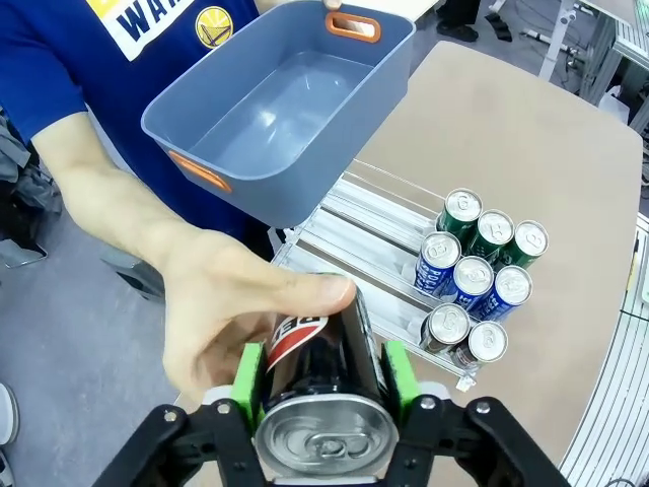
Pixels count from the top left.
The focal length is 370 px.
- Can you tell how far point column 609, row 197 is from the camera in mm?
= 589
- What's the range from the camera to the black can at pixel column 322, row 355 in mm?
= 126
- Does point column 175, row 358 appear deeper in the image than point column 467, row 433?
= yes
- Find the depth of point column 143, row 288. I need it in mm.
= 1540
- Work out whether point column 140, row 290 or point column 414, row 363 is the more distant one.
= point column 140, row 290
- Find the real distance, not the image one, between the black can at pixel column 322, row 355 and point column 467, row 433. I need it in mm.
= 57
